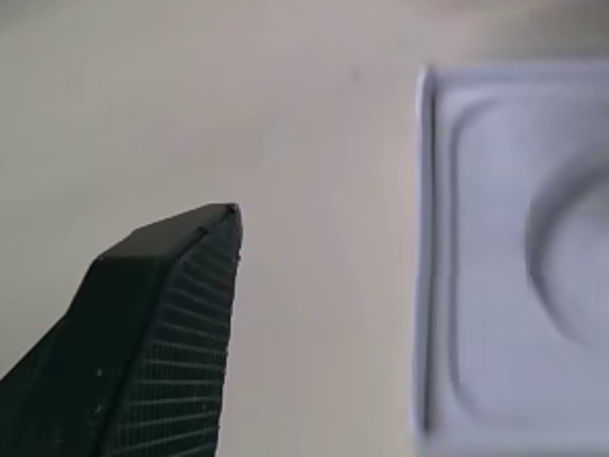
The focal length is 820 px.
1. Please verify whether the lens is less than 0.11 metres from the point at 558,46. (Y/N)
N
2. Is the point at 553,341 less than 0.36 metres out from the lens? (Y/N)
Y
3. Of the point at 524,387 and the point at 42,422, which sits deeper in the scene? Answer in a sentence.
Out of the point at 524,387 and the point at 42,422, the one further from the camera is the point at 524,387.
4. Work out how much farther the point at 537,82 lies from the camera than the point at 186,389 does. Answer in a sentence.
The point at 537,82 is more remote from the camera than the point at 186,389 by 0.115 metres.
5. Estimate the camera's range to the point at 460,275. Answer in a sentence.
The z-distance from the camera to the point at 460,275 is 0.173 metres.
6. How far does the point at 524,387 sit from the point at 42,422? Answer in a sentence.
The direct distance between the point at 42,422 and the point at 524,387 works out to 0.113 metres.
